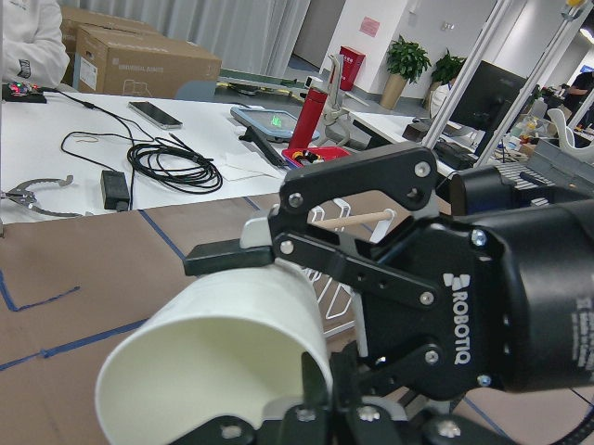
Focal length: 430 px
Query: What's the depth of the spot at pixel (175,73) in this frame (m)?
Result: 2.99 metres
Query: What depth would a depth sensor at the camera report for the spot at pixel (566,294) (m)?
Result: 0.14 metres
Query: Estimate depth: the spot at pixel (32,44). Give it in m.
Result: 1.35 metres
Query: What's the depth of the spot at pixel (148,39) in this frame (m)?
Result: 3.01 metres
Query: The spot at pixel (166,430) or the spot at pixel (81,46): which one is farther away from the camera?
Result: the spot at pixel (81,46)
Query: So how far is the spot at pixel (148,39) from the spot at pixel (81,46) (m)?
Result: 0.46 metres
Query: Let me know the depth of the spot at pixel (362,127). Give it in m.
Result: 2.19 metres
